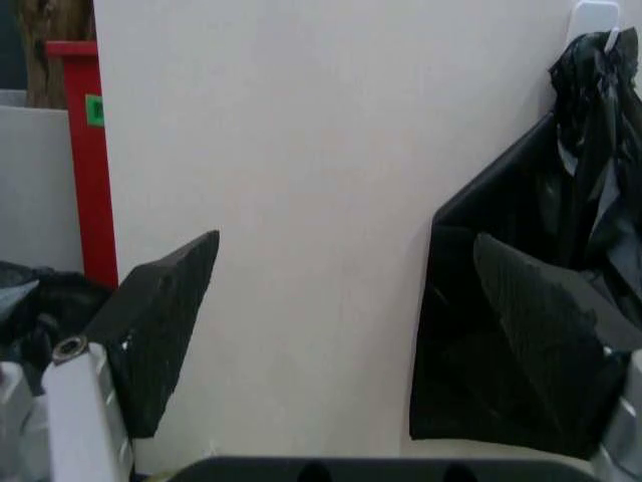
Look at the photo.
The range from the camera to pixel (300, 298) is 0.485 m.
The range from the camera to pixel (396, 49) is 0.400 m.
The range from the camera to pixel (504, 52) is 0.393 m.
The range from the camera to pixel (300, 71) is 0.413 m.
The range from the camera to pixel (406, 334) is 0.487 m.
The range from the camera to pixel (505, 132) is 0.412 m.
